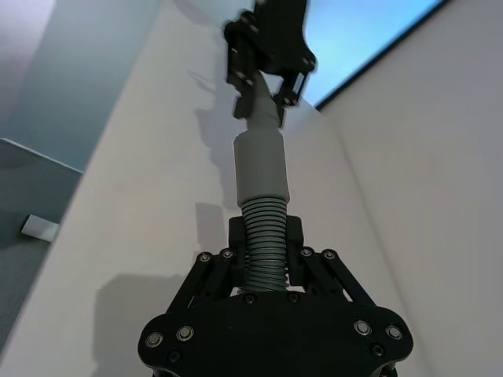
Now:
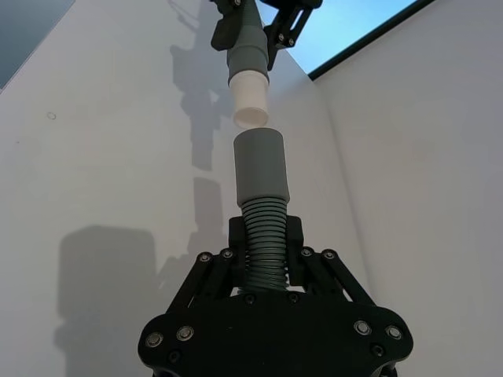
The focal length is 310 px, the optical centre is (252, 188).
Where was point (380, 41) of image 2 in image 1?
[377, 66]
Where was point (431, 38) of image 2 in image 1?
[424, 58]
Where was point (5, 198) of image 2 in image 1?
[98, 253]
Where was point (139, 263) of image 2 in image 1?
hidden
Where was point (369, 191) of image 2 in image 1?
[388, 207]
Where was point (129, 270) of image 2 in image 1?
hidden
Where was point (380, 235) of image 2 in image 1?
[404, 249]
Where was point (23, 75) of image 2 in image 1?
[98, 159]
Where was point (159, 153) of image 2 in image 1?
[198, 202]
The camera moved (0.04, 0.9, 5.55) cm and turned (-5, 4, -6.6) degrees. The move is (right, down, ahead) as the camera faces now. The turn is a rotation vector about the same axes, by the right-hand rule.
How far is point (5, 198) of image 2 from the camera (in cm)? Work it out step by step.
Same point in image 1: (98, 253)
Lens distortion: small
Corrected for the turn = (98, 253) rotated by (5, -4, 6.6) degrees = (67, 207)
Shift in x = 67 - 5 = 62 px
Pixels from centre = 67 - 252 = -185 px
Depth = (focal length · move right - pixels from centre · move ahead) / shift = (310 · 0.04 - (-185) · 5.55) / 62 = (12.4 - (-1026.75)) / 62 = 1039.15 / 62 = 16.8 cm
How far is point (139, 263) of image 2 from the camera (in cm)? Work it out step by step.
Same point in image 1: hidden, so can't triangulate
Depth ≈ 21.3 cm
